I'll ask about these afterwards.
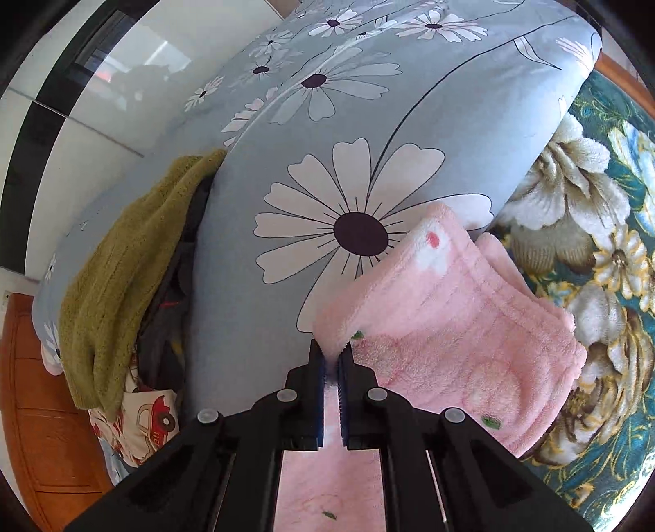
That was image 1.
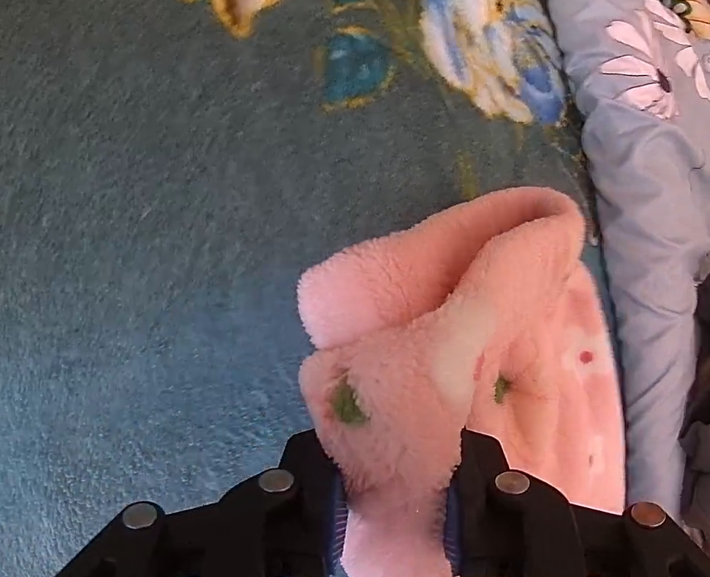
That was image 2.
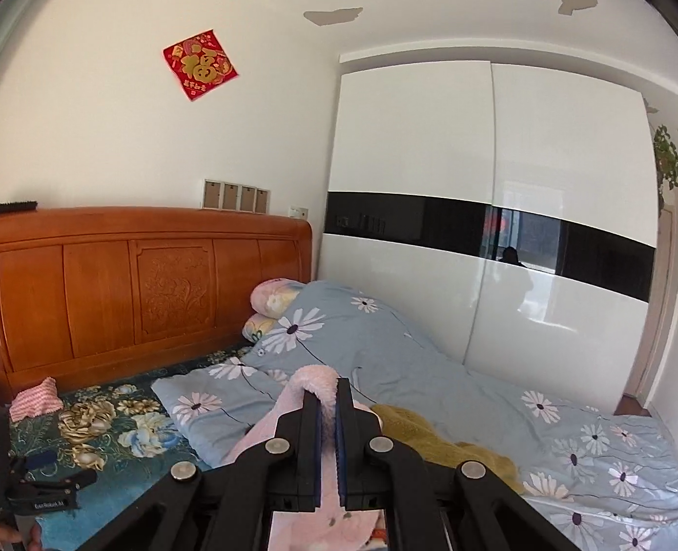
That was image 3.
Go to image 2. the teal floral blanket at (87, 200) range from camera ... 11.4 cm.
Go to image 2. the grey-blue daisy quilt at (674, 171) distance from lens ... 28.1 cm.
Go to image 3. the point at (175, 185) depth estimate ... 114.4 cm.
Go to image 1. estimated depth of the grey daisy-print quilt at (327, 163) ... 22.5 cm.
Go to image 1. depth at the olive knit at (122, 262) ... 21.2 cm.
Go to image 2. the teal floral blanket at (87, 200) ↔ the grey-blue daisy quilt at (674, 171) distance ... 37.5 cm.
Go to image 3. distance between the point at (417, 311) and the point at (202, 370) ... 120.1 cm.
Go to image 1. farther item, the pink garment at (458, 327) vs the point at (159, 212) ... The point at (159, 212).
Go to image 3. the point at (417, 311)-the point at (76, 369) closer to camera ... The point at (76, 369).
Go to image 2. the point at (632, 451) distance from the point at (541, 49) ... 33.7 cm.
